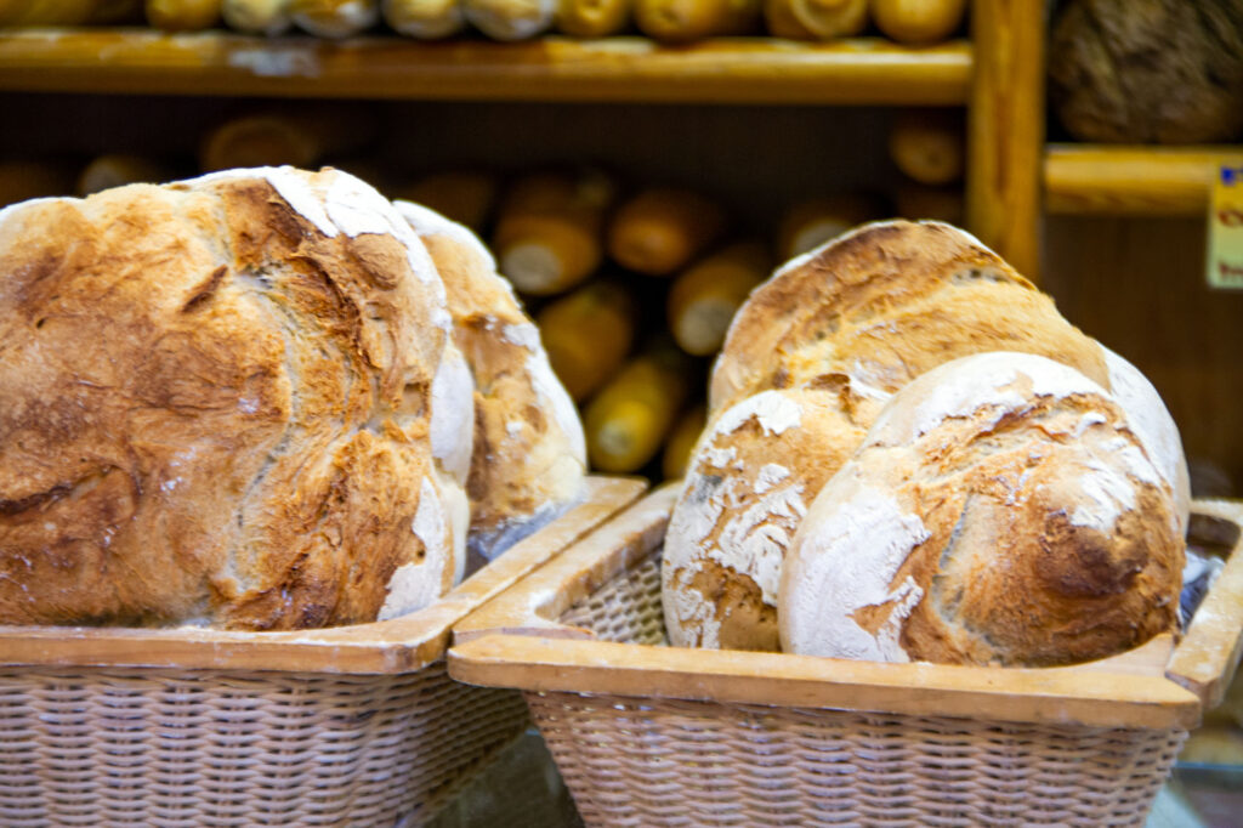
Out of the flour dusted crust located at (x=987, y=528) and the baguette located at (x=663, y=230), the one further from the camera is the baguette.
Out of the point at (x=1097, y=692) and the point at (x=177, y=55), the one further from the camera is the point at (x=177, y=55).
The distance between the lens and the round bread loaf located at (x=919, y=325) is 4.2 feet.
